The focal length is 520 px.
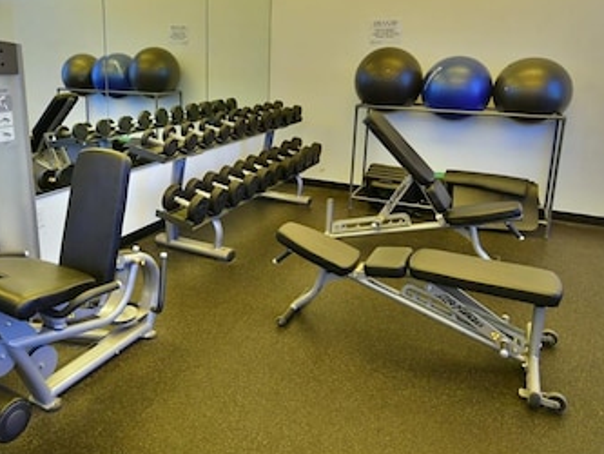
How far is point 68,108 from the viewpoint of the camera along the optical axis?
2817 millimetres

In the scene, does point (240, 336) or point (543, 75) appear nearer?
point (240, 336)

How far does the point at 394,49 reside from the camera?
3.88 meters

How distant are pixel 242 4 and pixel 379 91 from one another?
146cm

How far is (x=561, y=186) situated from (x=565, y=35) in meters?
1.06

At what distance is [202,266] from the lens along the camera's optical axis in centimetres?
296

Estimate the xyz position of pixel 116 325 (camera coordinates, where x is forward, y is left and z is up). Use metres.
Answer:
(2.06, 0.74, -0.39)

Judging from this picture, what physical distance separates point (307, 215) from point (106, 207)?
7.77ft

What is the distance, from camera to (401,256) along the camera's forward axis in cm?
230

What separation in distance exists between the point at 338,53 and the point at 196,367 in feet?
10.2

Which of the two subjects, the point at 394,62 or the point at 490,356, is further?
the point at 394,62

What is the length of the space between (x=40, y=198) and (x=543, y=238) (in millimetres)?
3136

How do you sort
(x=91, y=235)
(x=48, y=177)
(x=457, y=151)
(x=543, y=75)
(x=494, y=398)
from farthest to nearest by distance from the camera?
(x=457, y=151) > (x=543, y=75) > (x=48, y=177) > (x=494, y=398) > (x=91, y=235)

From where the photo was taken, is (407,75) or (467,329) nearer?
(467,329)

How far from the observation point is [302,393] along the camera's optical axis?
1.97 meters

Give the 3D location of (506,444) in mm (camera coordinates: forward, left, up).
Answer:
(1837, -618, -659)

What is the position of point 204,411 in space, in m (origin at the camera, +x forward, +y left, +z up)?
(1.83, 0.34, -0.62)

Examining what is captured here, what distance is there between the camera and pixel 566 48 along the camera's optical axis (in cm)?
374

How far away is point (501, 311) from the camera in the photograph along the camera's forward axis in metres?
2.72

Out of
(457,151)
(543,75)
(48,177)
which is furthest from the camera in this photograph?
(457,151)

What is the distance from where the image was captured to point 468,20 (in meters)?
3.90

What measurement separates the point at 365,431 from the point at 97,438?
854mm

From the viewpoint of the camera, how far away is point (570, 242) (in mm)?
3688
